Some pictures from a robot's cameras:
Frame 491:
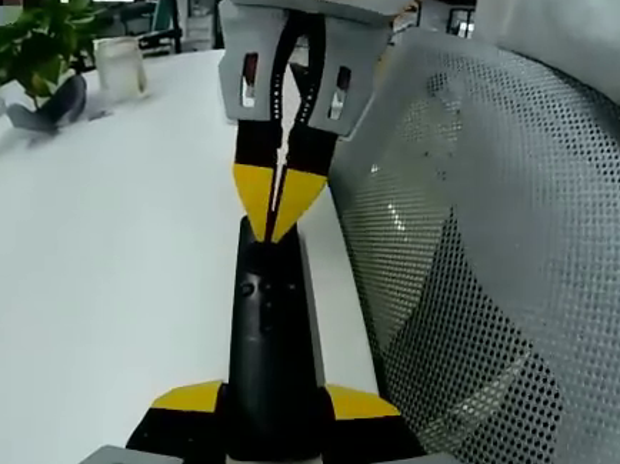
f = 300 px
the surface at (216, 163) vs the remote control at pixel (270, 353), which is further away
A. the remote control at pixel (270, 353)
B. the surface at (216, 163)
B
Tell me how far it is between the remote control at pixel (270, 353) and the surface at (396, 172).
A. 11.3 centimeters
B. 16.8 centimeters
B
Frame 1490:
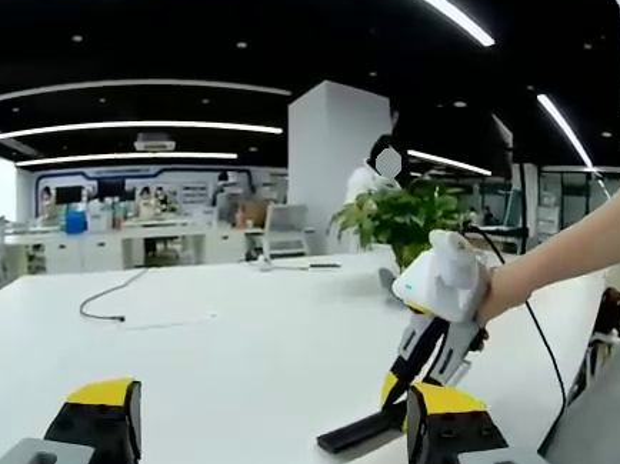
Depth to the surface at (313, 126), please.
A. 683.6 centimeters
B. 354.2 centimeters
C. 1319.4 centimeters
B
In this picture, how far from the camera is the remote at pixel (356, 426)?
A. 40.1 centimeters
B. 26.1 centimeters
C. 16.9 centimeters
B
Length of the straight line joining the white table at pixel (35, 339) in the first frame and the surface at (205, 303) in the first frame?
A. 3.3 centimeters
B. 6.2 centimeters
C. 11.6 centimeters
C
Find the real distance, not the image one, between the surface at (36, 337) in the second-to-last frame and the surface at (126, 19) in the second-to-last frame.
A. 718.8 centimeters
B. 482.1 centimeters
A
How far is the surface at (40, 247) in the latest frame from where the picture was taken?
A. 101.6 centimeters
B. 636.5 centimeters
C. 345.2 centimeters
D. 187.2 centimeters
D
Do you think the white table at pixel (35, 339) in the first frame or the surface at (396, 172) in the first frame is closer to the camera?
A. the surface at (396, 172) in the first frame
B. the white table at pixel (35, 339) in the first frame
B
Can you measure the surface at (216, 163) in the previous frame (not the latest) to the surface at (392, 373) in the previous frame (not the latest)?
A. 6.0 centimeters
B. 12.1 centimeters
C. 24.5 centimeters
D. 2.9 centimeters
C
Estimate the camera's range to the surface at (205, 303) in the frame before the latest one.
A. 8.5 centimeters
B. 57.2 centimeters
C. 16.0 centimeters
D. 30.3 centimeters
C
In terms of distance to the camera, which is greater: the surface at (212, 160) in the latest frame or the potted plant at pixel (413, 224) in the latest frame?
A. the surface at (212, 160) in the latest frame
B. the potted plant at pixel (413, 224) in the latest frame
A
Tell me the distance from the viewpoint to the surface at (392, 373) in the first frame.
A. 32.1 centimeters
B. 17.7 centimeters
B
